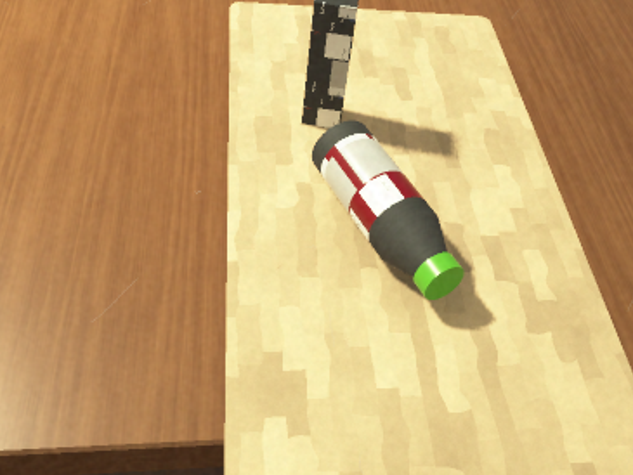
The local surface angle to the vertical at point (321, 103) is 0°.
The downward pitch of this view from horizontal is 48°.
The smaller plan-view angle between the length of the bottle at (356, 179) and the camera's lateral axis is 63°.
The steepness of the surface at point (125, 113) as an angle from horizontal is 0°.
